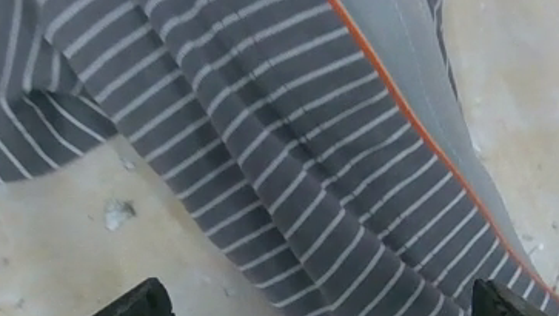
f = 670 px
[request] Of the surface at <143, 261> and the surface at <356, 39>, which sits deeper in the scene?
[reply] The surface at <143, 261>
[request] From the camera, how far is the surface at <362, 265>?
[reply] 16.7 cm
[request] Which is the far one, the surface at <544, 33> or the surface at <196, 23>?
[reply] The surface at <544, 33>
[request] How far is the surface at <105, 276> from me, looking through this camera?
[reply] 18.8 cm
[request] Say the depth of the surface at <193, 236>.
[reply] 19.1 cm
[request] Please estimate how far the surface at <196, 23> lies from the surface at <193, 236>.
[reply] 6.1 cm
